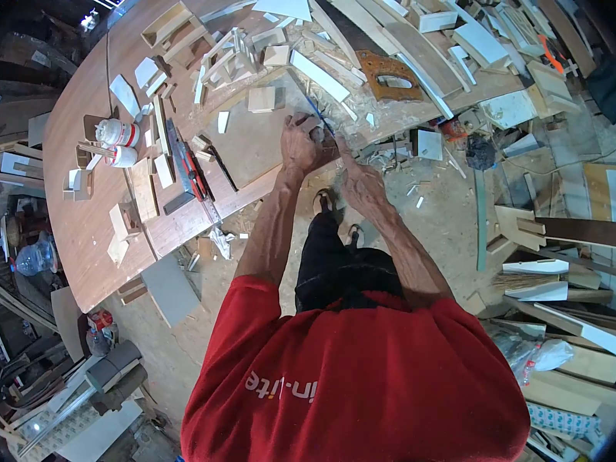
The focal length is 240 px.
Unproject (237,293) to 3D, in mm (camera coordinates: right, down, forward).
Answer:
(-100, 89, 316)

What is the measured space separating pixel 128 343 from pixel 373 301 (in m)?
2.44

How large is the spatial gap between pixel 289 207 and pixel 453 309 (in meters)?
0.32

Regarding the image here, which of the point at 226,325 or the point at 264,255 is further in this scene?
the point at 264,255

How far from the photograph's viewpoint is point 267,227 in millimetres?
372

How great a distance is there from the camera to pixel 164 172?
536 mm

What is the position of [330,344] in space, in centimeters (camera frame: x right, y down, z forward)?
(2.6, 12.8, 24.5)

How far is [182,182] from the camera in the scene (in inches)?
21.31

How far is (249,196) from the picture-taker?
533 mm

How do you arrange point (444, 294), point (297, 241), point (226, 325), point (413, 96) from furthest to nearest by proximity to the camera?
point (297, 241), point (413, 96), point (444, 294), point (226, 325)

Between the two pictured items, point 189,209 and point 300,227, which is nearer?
point 189,209

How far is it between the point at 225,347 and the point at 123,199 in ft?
2.17

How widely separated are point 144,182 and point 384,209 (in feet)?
2.07

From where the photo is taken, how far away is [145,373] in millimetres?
1671

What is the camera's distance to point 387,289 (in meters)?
0.42

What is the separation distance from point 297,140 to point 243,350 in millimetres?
349

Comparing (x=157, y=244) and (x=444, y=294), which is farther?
(x=157, y=244)

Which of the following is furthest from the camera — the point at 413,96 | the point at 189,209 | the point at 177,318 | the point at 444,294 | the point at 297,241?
the point at 177,318

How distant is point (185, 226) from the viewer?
563 mm

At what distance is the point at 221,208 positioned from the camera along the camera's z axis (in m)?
0.55

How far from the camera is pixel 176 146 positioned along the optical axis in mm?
533

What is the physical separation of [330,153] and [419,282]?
0.32 meters

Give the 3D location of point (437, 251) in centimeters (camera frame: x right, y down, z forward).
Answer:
(74.8, 11.2, 121.9)
